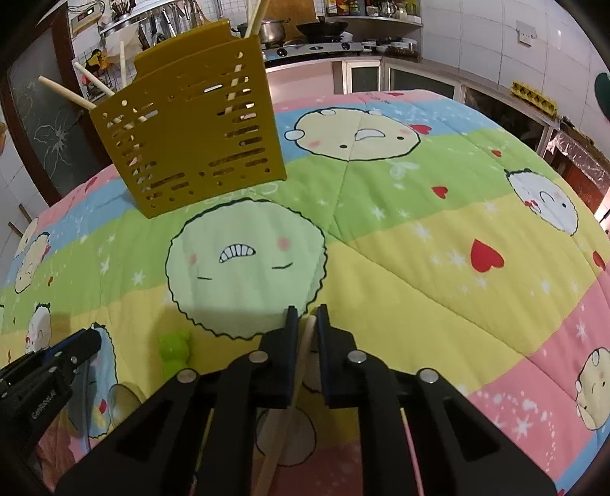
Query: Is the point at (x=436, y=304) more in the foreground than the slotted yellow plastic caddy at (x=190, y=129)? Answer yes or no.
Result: Yes
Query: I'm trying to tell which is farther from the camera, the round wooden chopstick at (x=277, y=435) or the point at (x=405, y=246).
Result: The point at (x=405, y=246)
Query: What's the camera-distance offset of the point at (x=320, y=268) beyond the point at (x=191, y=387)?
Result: 7.7 cm
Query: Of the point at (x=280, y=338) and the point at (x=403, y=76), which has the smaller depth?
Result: The point at (x=280, y=338)
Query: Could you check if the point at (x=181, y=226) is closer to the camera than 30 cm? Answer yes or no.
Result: Yes
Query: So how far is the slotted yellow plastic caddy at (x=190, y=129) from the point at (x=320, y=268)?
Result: 14.4 cm
